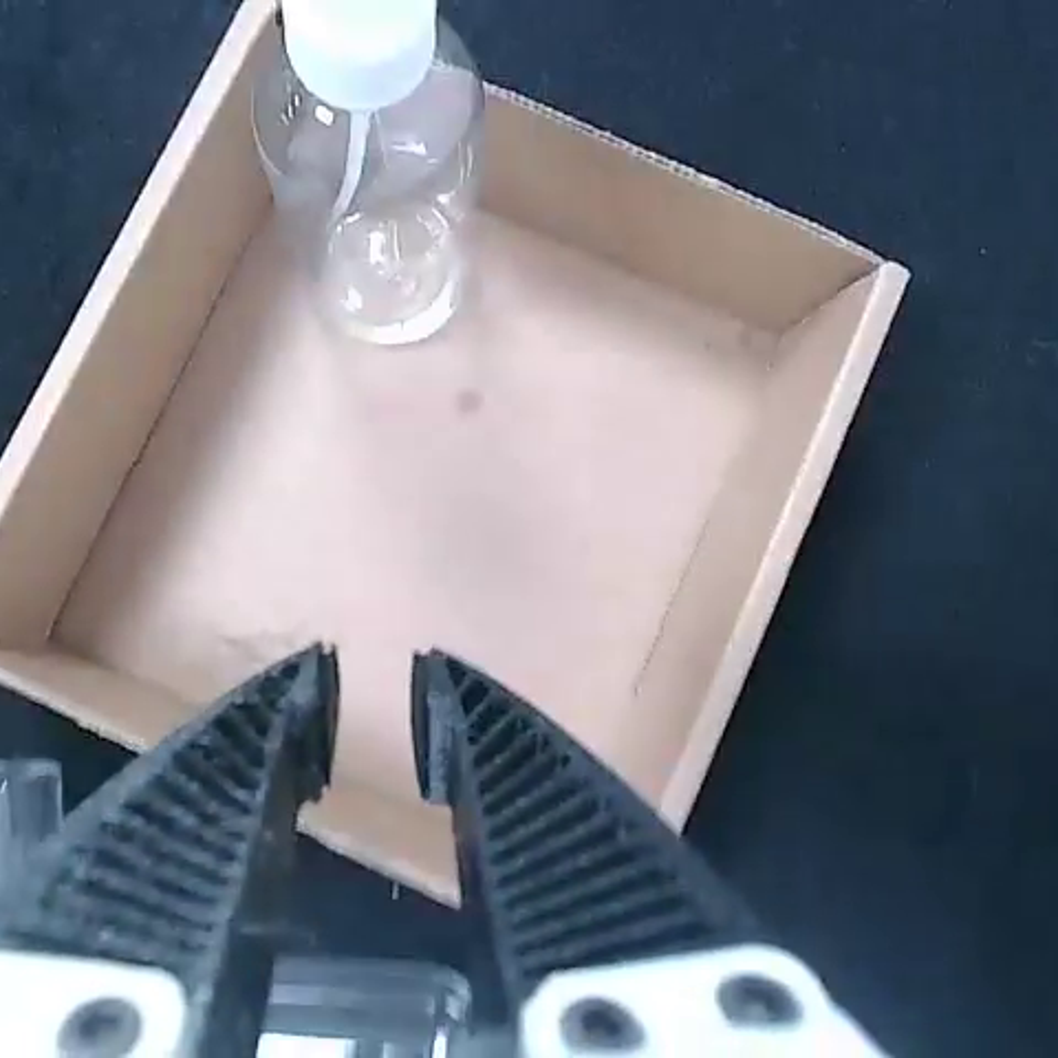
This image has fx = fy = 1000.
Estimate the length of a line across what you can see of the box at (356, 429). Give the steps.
Real size: about 15.6 cm
Endpoints: (89, 298), (763, 629)
Apparent size = sqrt((763 - 89)^2 + (629 - 298)^2) = 751 px
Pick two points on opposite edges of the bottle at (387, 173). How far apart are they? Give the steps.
Real size: about 4.3 cm
Endpoints: (267, 173), (477, 173)
Apparent size = 477 - 267 = 210 px
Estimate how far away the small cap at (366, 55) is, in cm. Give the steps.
Real size: about 2.4 cm
Endpoints: (289, 55), (433, 55)
Apparent size = 433 - 289 = 144 px
Depth = focal length * real size / apparent size = 1000 * 2.4 / 144 = 16.7 cm
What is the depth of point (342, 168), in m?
0.187
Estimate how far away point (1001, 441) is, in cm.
25.6
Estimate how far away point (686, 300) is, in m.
0.263
